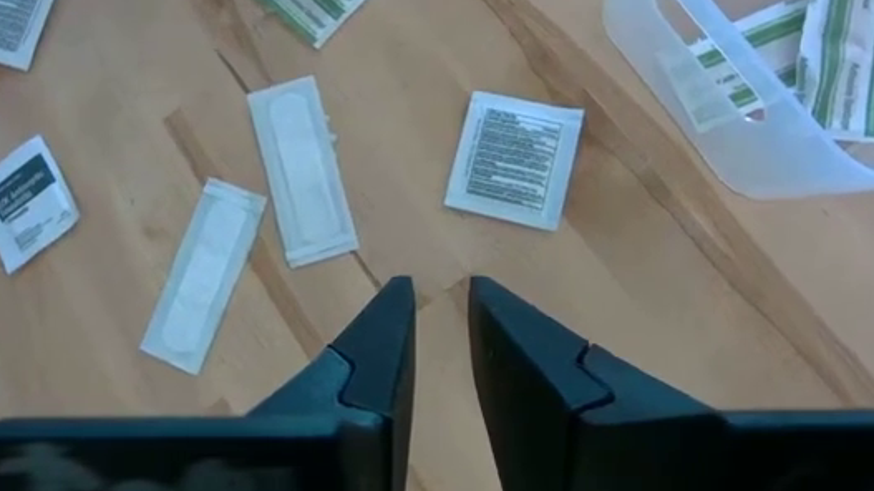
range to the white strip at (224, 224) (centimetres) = 26.2
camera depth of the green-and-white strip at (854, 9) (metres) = 0.222
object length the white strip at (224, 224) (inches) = 3.5
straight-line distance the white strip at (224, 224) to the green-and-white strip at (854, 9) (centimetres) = 29.1
